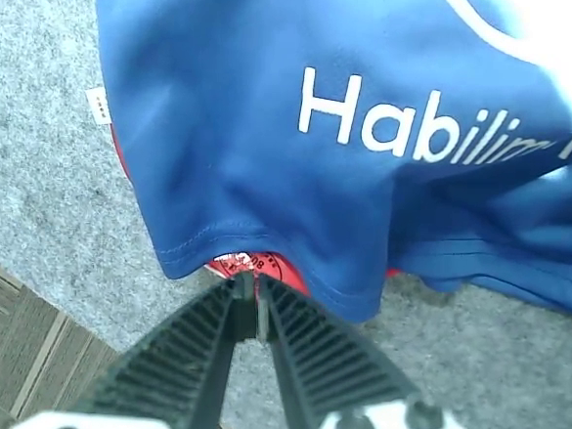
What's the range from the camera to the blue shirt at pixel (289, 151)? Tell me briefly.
I'd say 14.2 cm.

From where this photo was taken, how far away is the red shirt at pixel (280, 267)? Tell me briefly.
20.3 cm from the camera.

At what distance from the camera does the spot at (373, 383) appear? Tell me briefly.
Roughly 8.4 cm.

